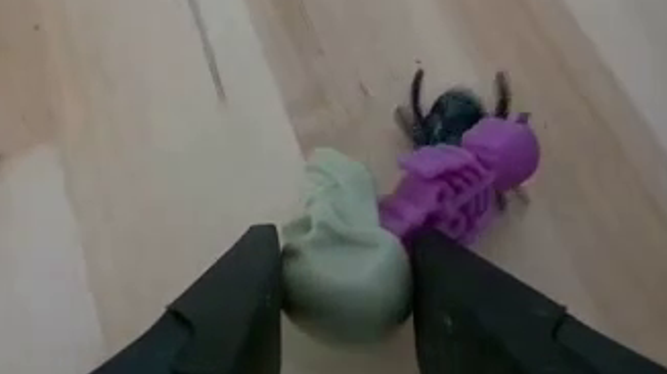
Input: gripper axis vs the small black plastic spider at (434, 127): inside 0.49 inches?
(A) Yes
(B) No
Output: B
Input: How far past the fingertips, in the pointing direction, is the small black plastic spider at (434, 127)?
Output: 3.0 centimeters.
